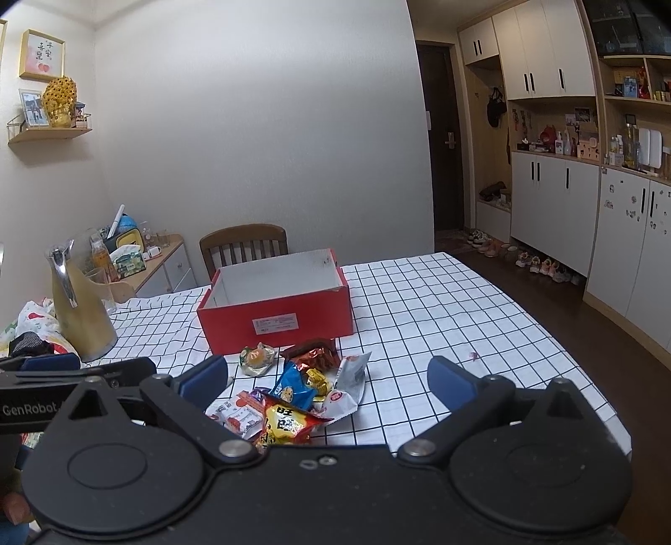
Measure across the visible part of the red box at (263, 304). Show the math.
Real size: about 27.4 cm
Endpoints: (198, 316), (348, 289)
Size in the image = sqrt((348 - 198)^2 + (316 - 289)^2) = 152 px
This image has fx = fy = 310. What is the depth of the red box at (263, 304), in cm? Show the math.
Distance from the camera = focal length * real size / size in the image = 310 * 27.4 / 152 = 55.9 cm
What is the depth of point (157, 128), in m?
1.172
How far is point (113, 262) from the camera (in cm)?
97.7
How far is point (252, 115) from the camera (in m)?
1.226
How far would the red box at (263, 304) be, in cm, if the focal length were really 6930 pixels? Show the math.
Distance from the camera = focal length * real size / size in the image = 6930 * 27.4 / 152 = 1249.2 cm
